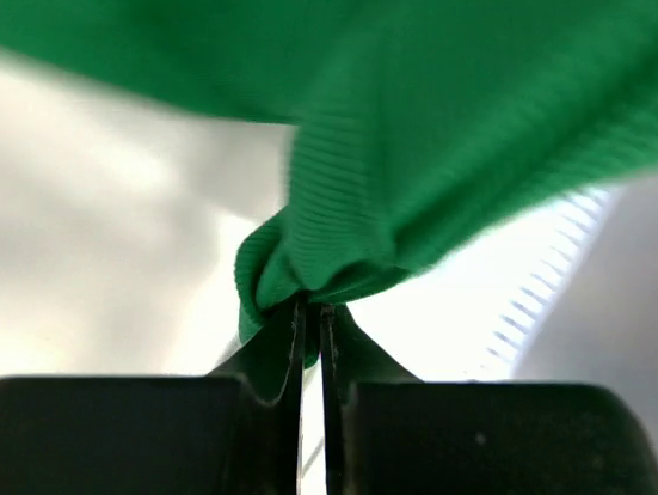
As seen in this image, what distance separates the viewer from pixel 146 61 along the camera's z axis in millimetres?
195

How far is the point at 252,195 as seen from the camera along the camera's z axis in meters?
0.222

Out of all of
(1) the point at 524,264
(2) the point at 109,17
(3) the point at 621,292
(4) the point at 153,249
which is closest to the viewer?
(2) the point at 109,17

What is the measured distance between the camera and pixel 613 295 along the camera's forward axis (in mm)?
326

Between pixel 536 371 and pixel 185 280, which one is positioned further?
pixel 536 371

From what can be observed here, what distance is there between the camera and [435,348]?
0.271 metres

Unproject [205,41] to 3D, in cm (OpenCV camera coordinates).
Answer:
(-5.4, -9.0, 20.0)

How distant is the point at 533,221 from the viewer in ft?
0.951

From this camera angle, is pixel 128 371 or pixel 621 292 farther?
pixel 621 292

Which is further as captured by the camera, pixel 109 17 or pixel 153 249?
pixel 153 249

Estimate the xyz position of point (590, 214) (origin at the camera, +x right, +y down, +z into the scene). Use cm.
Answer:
(17.4, -2.2, 30.9)

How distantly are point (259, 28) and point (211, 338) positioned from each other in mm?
144

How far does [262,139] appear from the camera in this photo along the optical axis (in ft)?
0.728

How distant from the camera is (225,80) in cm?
20.9

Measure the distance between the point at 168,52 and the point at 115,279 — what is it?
101 millimetres

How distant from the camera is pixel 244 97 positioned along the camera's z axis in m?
0.214

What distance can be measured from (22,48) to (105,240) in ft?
0.270

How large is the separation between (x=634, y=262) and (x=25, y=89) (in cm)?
37.9

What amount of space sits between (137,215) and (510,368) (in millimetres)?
236

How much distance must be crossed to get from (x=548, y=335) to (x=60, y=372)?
0.281 meters

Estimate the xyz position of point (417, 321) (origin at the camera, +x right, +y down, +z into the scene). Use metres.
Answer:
(0.050, 0.041, 0.264)

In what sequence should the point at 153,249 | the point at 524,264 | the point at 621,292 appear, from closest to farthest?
the point at 153,249, the point at 524,264, the point at 621,292

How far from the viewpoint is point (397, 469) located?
31mm
